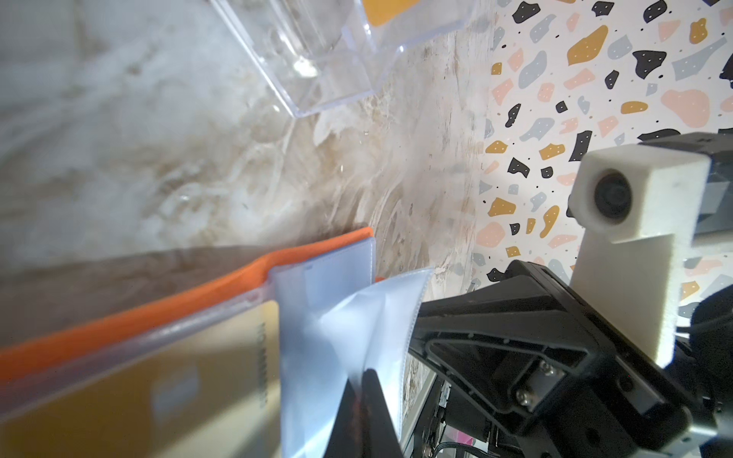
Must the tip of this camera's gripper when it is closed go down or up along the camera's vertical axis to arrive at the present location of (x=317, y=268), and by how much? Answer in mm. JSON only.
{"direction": "up", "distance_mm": 40}

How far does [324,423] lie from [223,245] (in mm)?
92

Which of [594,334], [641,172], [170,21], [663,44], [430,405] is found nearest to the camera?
[170,21]

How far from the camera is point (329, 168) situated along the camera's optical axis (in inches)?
4.40

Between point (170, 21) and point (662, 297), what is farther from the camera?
point (662, 297)

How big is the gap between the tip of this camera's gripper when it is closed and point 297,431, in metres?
0.04

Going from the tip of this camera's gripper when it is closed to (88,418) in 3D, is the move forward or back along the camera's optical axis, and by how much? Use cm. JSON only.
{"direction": "back", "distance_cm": 4.6}

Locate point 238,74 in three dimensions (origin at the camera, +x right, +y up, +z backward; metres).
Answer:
(-0.035, 0.044, -0.073)

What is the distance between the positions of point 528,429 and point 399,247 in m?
0.12

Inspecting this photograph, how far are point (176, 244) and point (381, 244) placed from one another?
116 millimetres

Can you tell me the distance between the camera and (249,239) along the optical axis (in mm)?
82

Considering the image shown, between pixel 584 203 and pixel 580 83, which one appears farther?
pixel 580 83

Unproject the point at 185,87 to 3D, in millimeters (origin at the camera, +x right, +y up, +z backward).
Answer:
(-43, 35, -62)

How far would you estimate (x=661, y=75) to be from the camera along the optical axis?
43.0cm

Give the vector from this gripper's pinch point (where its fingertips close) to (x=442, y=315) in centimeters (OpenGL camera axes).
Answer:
(4.2, 1.5, -3.8)

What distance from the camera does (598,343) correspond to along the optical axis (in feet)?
0.37

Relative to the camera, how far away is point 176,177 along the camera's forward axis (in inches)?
2.47

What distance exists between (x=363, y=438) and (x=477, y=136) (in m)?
0.46

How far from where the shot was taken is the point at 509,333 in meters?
0.12

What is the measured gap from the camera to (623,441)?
0.10 metres

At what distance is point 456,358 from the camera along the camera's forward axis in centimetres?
13.7

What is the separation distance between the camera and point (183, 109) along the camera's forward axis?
6.3cm

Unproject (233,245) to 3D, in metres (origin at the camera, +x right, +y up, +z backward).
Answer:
(-0.039, -0.001, -0.078)

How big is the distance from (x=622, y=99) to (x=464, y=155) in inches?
14.09

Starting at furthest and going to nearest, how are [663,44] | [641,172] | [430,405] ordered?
1. [663,44]
2. [430,405]
3. [641,172]

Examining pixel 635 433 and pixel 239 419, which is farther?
pixel 635 433

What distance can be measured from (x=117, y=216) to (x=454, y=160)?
317 millimetres
